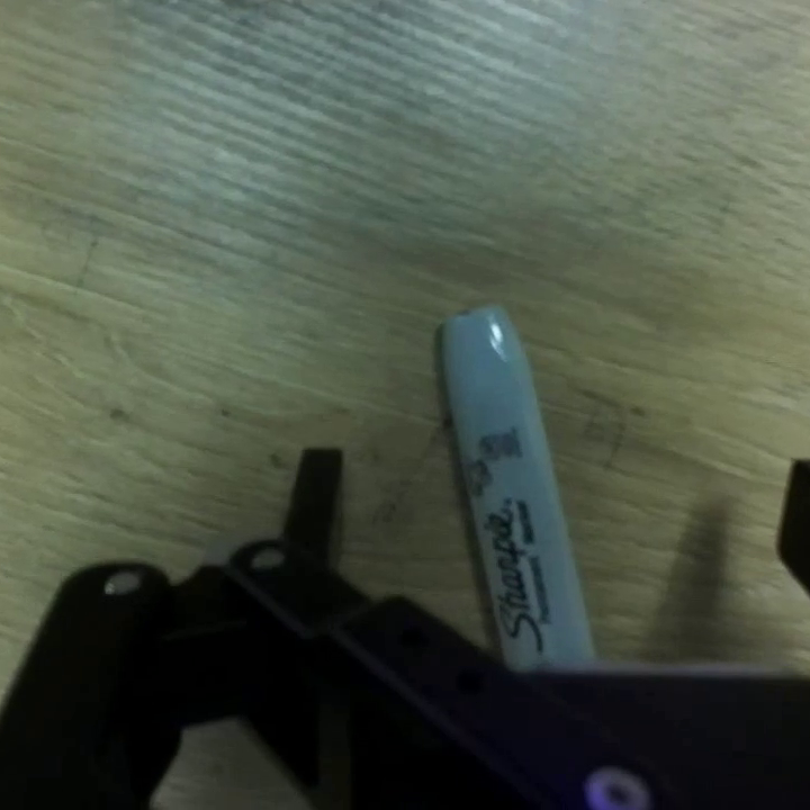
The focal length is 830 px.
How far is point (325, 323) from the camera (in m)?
0.186
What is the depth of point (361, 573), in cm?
19.1
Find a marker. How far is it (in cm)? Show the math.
Position in the image: (516, 495)
Opposite edges: (465, 501), (556, 481)
Size in the image = √((556 − 465)² + (501 − 481)²) = 93 px
Actual size ≈ 2.0 cm
Depth = focal length × actual size / size in the image = 830 × 2.0 / 93 = 17.8 cm
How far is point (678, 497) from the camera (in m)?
0.196
